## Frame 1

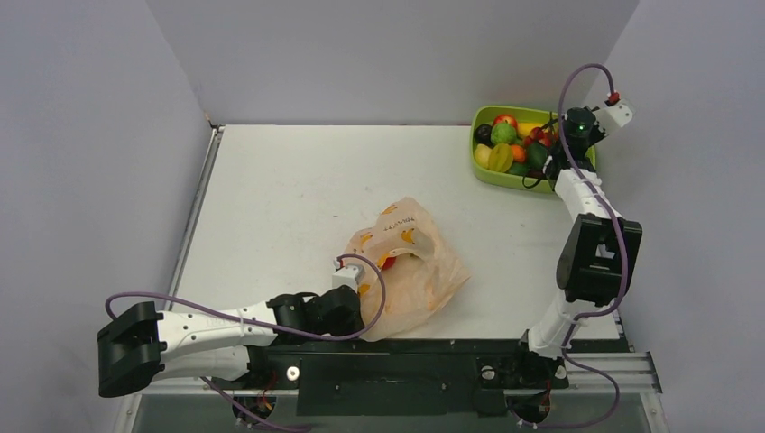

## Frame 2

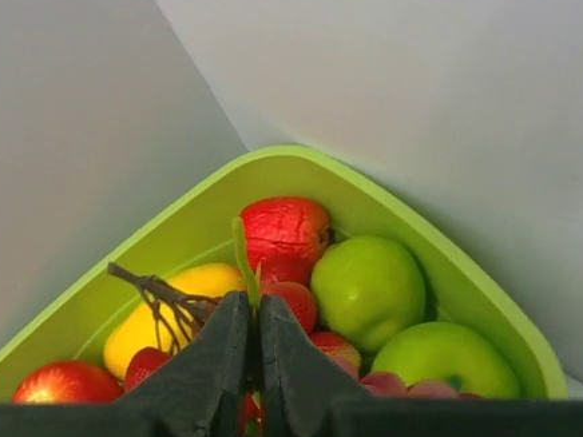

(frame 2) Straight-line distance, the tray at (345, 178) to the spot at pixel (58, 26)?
~192mm
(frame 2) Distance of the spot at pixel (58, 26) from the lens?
~331mm
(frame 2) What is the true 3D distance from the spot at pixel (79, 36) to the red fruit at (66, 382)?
~218mm
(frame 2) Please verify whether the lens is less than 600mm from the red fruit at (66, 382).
yes
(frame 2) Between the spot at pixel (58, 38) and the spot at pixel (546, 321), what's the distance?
~329mm
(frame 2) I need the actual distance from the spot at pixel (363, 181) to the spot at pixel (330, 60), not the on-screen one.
~96mm
